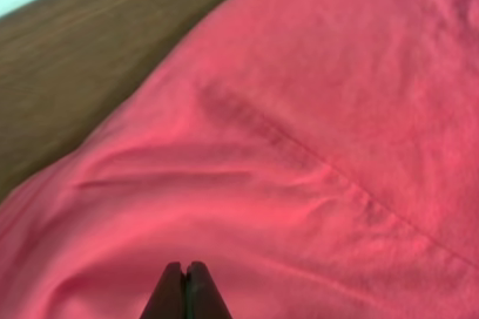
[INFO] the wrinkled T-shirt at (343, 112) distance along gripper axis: 10 cm
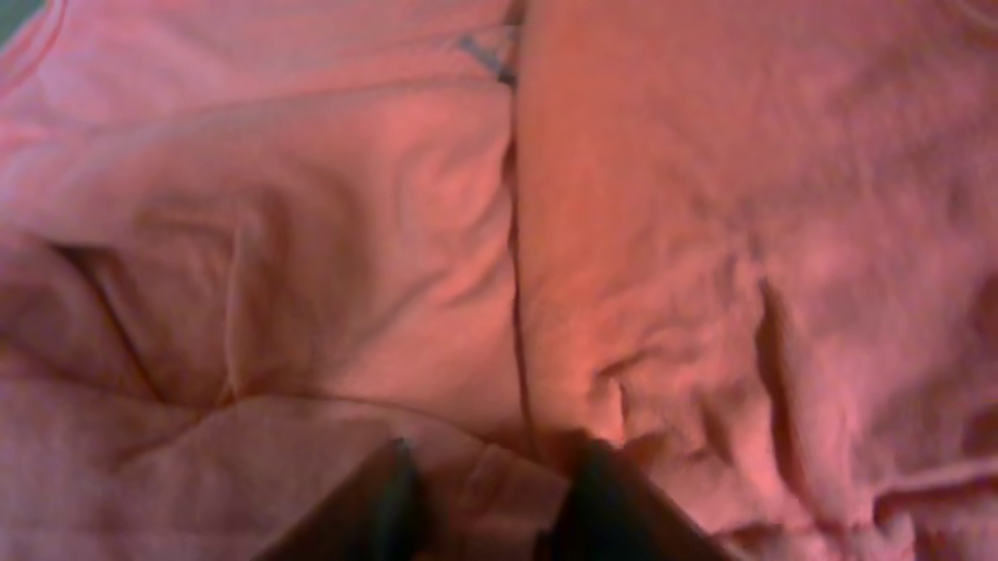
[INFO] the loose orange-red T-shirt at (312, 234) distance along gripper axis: 5 cm
